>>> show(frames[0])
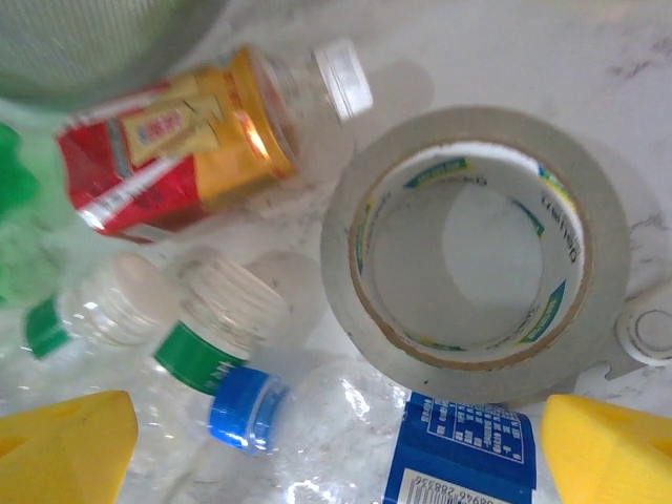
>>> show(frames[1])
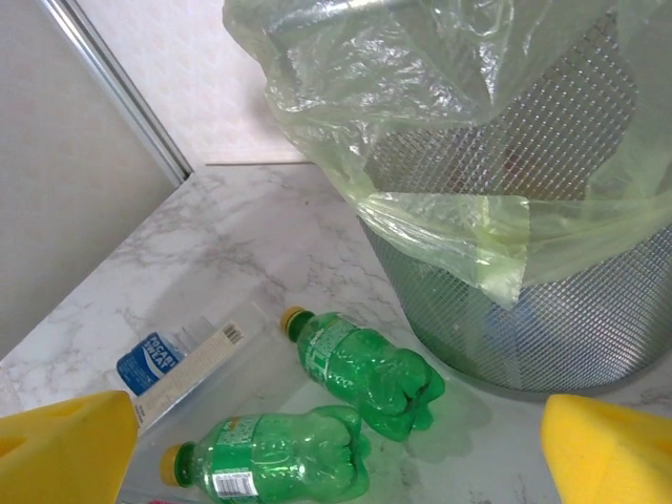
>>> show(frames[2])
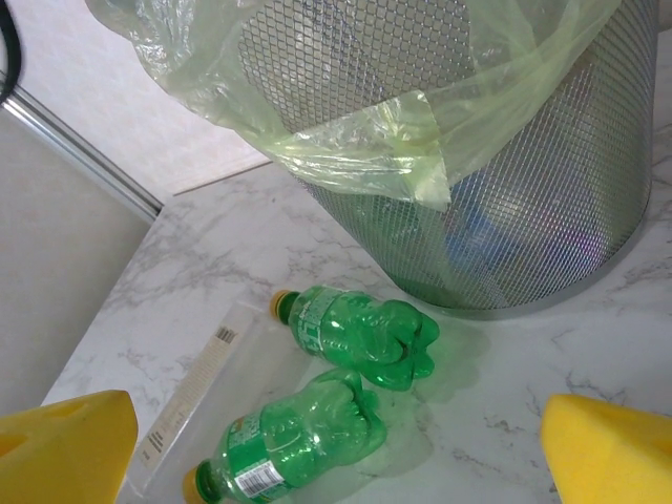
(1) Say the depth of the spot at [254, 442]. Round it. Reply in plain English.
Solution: Roughly 28 centimeters.
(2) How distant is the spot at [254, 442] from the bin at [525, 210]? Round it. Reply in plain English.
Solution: ~22 centimeters
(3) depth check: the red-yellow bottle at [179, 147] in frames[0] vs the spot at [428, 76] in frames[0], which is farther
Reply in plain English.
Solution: Probably the spot at [428, 76] in frames[0].
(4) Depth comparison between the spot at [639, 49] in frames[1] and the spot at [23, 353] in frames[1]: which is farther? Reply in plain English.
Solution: The spot at [23, 353] in frames[1] is the more distant one.
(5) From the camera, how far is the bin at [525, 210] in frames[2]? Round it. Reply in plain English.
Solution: Around 21 centimeters.
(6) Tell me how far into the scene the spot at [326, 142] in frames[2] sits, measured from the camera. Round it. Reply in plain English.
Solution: It's roughly 18 centimeters from the lens.
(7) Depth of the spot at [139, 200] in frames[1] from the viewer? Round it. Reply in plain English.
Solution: The camera is 81 centimeters from the spot at [139, 200] in frames[1].
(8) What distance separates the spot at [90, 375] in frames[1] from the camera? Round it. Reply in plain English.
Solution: 49 centimeters or so.
